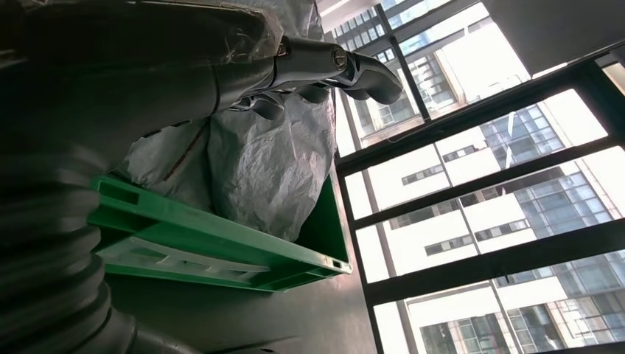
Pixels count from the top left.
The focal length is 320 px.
depth of point x=128, y=304
Roughly is fine. Use a full sentence.
=> Measured from the camera, point x=128, y=304 is 235mm away.
